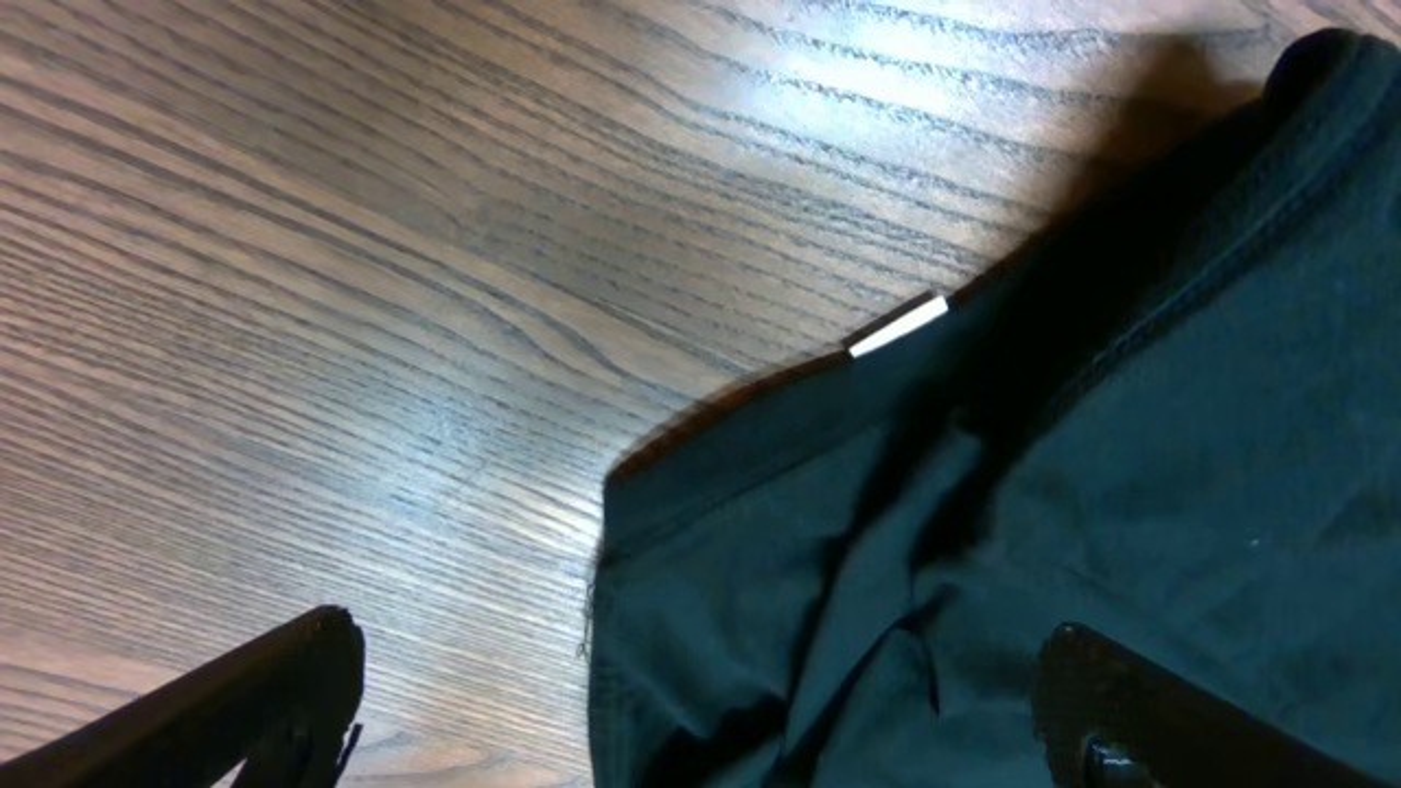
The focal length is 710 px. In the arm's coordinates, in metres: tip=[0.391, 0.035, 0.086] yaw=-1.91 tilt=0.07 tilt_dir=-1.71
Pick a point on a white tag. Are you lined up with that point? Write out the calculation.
White tag: pixel (935, 305)
Going straight down, the gripper lands at: (674, 371)
Offset right in the image: about 0.065 m
Offset up in the image: about 0.017 m
Image right, in the arm's axes = (cos(yaw), sin(yaw)) = (cos(-1.91), sin(-1.91)) = (-0.333, -0.943)
Image up, in the arm's axes = (-sin(yaw), cos(yaw)) = (0.943, -0.333)
Move = offset right * image right + offset up * image up = 0.065 * (-0.333, -0.943) + 0.017 * (0.943, -0.333) = (-0.006, -0.067) m
Goal = tip + move = (0.391, 0.035) + (-0.006, -0.067) = (0.385, -0.032) m
Length of the move = sqrt((-0.006)^2 + (-0.067)^2) = 0.067 m
Lined up (within 0.02 m)? 0.067 >= 0.02, so no
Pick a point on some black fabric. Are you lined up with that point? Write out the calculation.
Black fabric: pixel (1102, 458)
Going straight down, the gripper lands at: (674, 371)
Offset right in the image: about 0.110 m
Offset up in the image: about -0.021 m
Image right, in the arm's axes = (cos(yaw), sin(yaw)) = (cos(-1.91), sin(-1.91)) = (-0.333, -0.943)
Image up, in the arm's axes = (-sin(yaw), cos(yaw)) = (0.943, -0.333)
Move = offset right * image right + offset up * image up = 0.110 * (-0.333, -0.943) + (-0.021) * (0.943, -0.333) = (-0.056, -0.097) m
Goal = tip + move = (0.391, 0.035) + (-0.056, -0.097) = (0.335, -0.062) m
Length of the move = sqrt((-0.056)^2 + (-0.097)^2) = 0.112 m
Lined up (within 0.02 m)? 0.112 >= 0.02, so no
